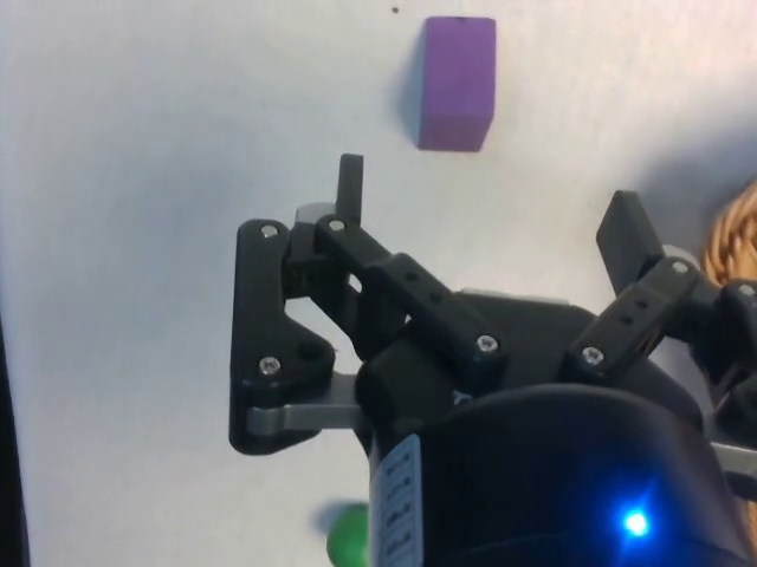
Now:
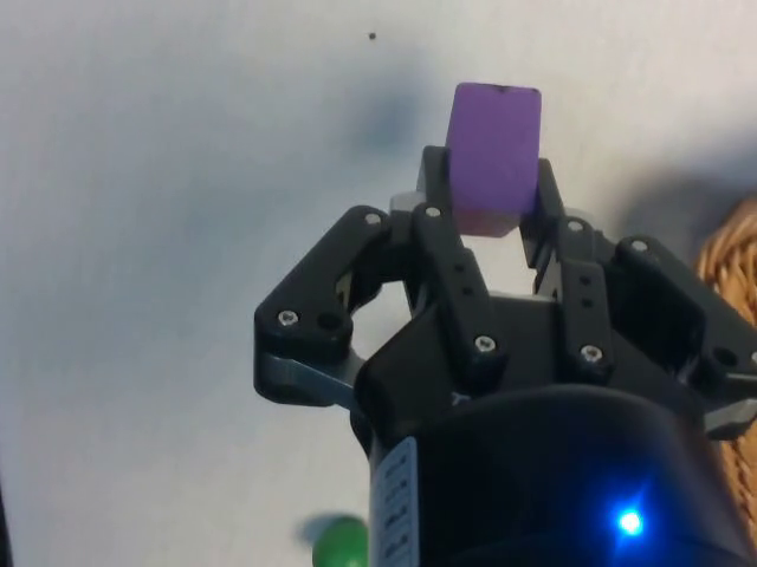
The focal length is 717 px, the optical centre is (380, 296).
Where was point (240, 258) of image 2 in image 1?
hidden
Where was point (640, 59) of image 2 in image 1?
[653, 37]
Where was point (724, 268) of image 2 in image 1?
[738, 238]
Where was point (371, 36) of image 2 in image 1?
[394, 10]
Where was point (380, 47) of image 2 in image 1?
[400, 24]
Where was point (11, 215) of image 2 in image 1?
[39, 192]
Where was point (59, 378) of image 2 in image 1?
[81, 358]
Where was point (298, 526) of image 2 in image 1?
[313, 513]
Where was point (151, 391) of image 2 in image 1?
[171, 372]
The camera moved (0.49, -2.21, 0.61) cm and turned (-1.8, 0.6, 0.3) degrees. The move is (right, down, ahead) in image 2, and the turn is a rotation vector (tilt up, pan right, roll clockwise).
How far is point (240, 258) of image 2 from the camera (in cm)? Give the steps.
Match in image 1: hidden, so can't triangulate
Depth by eye ≈ 35.1 cm
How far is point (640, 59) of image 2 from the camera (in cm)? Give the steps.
Match in image 1: (653, 37)
Lens distortion: small
Without the rotation = (653, 37) rotated by (1.8, -0.6, -0.3) degrees = (646, 11)
Shift in y = 11 − 59 = -48 px
Pixels from centre = 11 − 296 = -285 px
Depth = (focal length × move down − pixels from centre × move ahead) ÷ shift = (717 × (-2.21) − (-285) × 0.61) ÷ (-48) = (-1584.57 − (-173.85)) ÷ (-48) = -1410.72 ÷ (-48) = 29.4 cm
